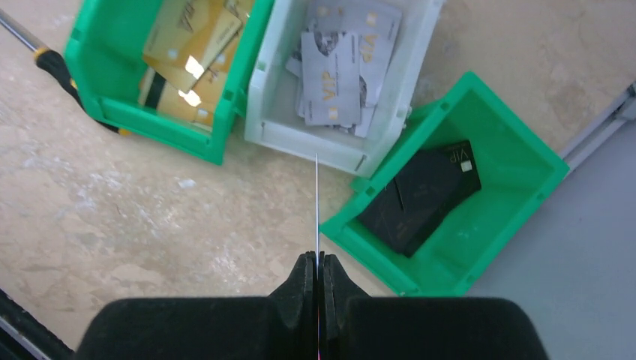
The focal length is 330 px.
Query: What's the distance to the screwdriver located at [49, 60] from the camera position in meters?
Result: 0.282
Query: need width of the grey card located at [330, 48]
I need it in meters.
Result: 0.054
Query: Measure the grey card located at [330, 48] for me, longest side. I need it in meters.
Result: 0.085
